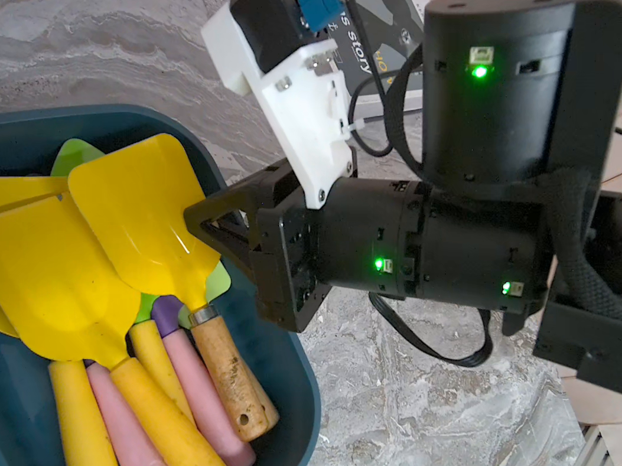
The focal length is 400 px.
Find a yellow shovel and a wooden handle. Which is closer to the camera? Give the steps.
Yellow shovel: at (134, 189), depth ≈ 23.4 cm
Wooden handle: at (225, 364), depth ≈ 26.0 cm
Compare the depths: 23.4 < 26.0
Closer to the camera: yellow shovel
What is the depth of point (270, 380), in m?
0.287
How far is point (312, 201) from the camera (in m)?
0.189
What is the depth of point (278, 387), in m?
0.284
